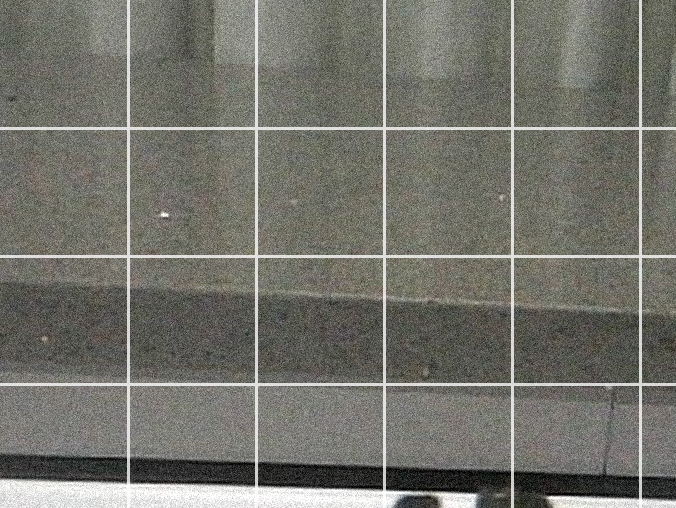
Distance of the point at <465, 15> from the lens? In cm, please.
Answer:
109.5
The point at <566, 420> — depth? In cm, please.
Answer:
54.4
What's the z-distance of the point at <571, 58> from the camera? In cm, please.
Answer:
109.6
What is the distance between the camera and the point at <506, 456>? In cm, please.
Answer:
55.4
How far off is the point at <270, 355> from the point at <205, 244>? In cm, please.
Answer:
8.1
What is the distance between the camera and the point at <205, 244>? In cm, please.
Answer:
59.0
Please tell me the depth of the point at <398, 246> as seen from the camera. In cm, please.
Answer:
59.7
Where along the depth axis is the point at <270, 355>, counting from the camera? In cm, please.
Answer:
53.6
